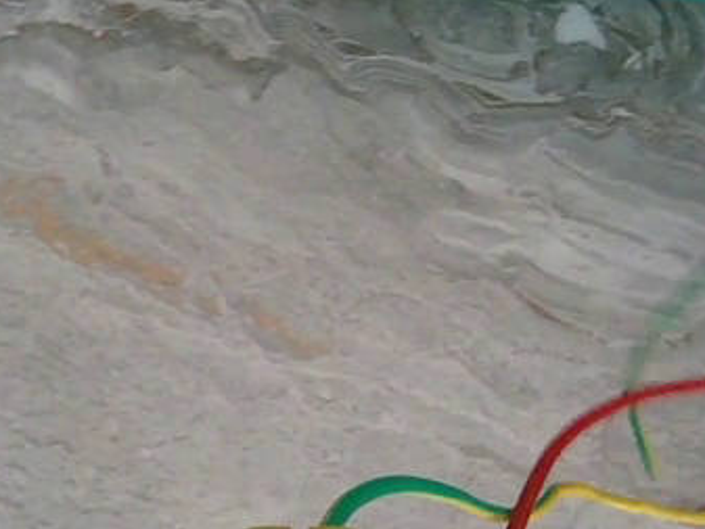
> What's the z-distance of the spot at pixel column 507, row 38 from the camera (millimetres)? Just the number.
315
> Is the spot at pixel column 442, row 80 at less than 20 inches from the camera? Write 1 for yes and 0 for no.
1
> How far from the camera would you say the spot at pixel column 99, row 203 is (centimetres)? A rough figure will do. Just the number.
26
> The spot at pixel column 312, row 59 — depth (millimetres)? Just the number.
287
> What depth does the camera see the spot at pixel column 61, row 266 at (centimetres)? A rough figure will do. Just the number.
25
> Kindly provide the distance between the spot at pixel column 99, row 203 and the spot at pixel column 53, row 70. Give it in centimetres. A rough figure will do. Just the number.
5
